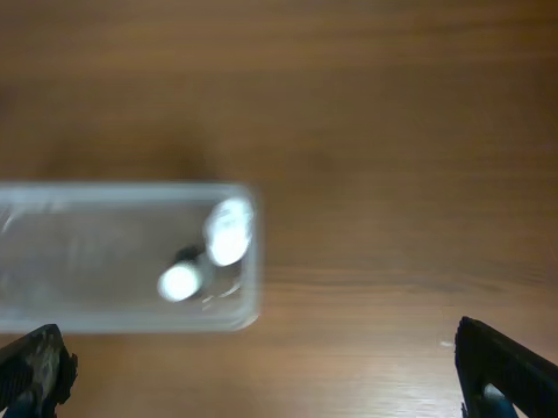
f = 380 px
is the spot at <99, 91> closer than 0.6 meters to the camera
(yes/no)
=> yes
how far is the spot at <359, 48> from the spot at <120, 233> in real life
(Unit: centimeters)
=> approx. 36.8 centimeters
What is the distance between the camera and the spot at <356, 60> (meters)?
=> approx. 0.469 meters
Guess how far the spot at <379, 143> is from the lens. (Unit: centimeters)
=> approx. 46.1 centimeters
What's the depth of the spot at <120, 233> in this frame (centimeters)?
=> approx. 43.1 centimeters
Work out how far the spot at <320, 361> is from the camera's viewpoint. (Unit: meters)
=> approx. 0.435 meters
